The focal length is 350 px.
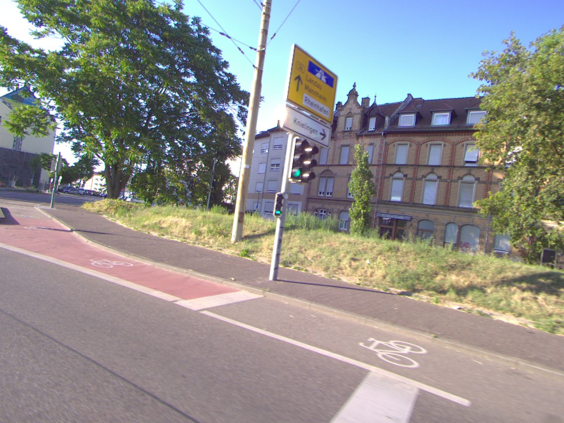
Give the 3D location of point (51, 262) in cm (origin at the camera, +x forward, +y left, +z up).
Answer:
(715, 460, -99)

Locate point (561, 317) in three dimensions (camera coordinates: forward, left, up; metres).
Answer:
(6.16, -5.15, -1.88)

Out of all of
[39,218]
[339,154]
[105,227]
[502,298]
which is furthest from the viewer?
[339,154]

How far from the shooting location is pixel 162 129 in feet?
84.5

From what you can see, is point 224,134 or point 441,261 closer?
point 441,261

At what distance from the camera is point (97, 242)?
32.5ft

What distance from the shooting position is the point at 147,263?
8112mm

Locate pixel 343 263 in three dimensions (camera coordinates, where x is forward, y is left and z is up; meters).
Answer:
(9.18, -1.64, -1.34)

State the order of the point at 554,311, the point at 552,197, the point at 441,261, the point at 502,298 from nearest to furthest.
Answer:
the point at 554,311 < the point at 502,298 < the point at 441,261 < the point at 552,197

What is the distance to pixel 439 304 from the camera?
22.9 ft

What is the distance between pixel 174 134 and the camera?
2610 centimetres

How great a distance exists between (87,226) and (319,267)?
31.1 ft

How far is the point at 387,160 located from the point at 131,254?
1158 inches

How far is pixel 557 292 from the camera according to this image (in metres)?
6.99

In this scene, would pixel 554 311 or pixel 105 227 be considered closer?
pixel 554 311

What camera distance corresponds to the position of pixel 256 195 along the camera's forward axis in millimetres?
50682

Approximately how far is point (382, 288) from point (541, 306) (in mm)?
3071

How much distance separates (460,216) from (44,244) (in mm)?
29622

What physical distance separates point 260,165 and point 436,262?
43809mm

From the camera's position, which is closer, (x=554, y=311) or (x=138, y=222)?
(x=554, y=311)

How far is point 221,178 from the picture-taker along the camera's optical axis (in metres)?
29.6

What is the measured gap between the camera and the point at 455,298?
7.02 m

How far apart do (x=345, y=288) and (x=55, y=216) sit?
1414 cm
